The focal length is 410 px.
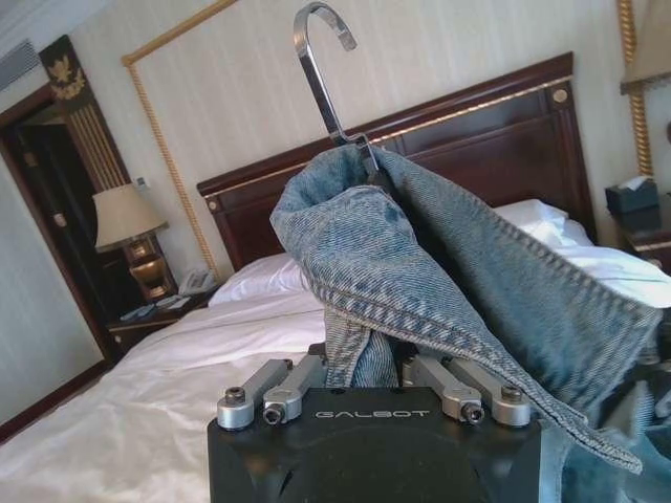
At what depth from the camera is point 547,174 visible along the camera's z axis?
1739 millimetres

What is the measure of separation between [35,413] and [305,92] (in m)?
2.970

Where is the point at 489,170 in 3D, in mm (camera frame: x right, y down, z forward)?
(673, -384, 1829)

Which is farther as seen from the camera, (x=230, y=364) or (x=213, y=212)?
(x=213, y=212)

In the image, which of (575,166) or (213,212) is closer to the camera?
(575,166)

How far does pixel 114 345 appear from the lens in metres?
3.430

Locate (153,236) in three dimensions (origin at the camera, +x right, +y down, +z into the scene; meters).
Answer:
(-1.163, -0.129, 2.608)

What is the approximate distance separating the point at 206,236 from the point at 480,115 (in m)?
1.709

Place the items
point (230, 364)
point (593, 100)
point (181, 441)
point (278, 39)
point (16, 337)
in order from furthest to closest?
point (16, 337) → point (278, 39) → point (593, 100) → point (230, 364) → point (181, 441)

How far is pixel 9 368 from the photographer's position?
2.887 m

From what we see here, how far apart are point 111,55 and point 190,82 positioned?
1.859 ft

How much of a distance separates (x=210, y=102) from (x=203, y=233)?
777 mm

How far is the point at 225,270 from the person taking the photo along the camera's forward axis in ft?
8.503

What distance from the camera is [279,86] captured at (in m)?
2.083

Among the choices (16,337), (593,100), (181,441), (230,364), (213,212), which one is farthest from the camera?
(16,337)

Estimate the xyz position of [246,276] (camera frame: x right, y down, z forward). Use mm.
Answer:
(-459, 99, 2102)

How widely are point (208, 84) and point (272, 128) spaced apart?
442 millimetres

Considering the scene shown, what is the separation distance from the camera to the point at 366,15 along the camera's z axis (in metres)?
1.830

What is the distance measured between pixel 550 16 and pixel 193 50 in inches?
67.56

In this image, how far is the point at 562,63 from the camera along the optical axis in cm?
158.5

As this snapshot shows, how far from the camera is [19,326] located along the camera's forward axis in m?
2.979

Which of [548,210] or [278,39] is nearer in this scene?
[548,210]

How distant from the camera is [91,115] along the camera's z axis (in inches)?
100.75
